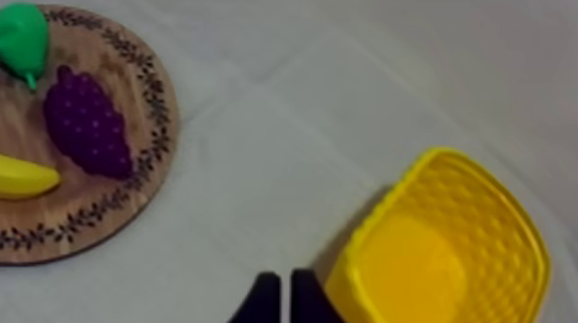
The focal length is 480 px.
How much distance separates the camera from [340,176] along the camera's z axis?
0.503 m

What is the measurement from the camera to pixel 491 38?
55.6 cm

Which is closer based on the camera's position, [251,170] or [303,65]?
[251,170]

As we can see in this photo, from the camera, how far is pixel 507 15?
0.530 meters

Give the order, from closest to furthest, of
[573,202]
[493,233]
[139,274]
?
[139,274]
[493,233]
[573,202]

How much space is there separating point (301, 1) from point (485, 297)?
44.9 centimetres

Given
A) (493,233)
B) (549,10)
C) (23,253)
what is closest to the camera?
(23,253)

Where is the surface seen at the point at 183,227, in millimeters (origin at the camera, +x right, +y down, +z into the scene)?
(-92, 58, 411)

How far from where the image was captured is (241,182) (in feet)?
1.495

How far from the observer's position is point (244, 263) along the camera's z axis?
1.357 ft

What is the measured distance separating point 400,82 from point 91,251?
1.442 feet

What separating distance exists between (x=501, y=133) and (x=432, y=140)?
111 mm

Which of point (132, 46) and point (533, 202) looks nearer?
point (132, 46)

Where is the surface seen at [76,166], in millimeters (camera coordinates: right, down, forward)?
(-191, 3, 400)

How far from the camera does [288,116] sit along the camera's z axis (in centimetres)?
52.1

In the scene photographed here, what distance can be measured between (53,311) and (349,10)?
0.521m

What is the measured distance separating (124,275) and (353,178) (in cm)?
25.8

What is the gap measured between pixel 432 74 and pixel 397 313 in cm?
33.5

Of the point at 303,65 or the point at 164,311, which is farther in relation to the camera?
the point at 303,65

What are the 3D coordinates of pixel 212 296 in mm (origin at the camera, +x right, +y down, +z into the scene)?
(-65, 113, 386)

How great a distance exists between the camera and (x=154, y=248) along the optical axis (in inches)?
15.35

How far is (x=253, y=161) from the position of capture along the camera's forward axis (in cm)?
47.4

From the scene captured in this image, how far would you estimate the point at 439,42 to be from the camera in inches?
23.43
